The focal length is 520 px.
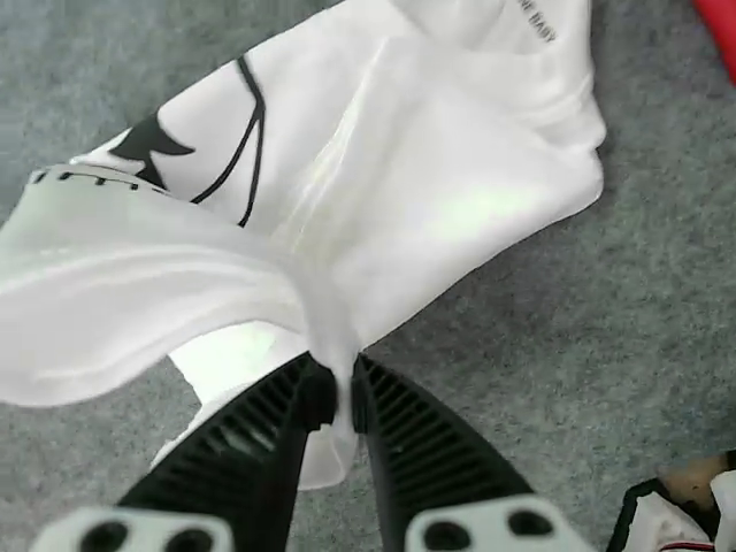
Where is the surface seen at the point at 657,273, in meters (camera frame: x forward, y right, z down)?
(0.230, 0.131, 0.000)

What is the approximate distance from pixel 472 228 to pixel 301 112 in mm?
79

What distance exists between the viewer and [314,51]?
19.6 centimetres

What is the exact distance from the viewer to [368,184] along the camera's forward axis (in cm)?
20.2

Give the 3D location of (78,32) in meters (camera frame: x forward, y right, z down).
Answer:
(0.206, -0.109, -0.094)

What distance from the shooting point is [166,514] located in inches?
3.02

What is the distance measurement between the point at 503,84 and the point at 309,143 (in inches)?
3.03

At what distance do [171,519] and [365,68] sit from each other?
16.8 cm

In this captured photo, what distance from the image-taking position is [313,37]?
195mm

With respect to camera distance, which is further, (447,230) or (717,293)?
(717,293)

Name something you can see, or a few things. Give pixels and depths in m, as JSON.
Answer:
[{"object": "white shirt", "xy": [449, 173], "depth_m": 0.202}]

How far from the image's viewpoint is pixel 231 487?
8.4 centimetres

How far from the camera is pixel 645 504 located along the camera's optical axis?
0.833 feet

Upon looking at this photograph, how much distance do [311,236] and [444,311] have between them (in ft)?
0.233

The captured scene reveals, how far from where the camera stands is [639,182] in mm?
220

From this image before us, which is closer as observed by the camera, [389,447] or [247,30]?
[389,447]

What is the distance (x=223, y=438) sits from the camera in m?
0.094
